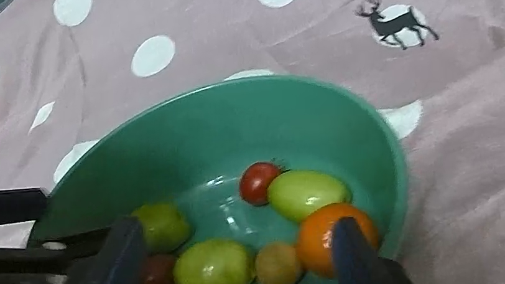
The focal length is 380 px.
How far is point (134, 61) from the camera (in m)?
0.535
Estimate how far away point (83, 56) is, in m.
0.557
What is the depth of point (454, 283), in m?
0.166
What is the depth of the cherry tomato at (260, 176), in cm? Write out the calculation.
Real size ≈ 3.1 cm
Endpoints: (247, 202), (268, 162)
Apparent size = √((268 − 247)² + (202 − 162)²) = 45 px
Distance from the camera = focal length × real size / apparent size = 380 × 3.1 / 45 = 26.2 cm
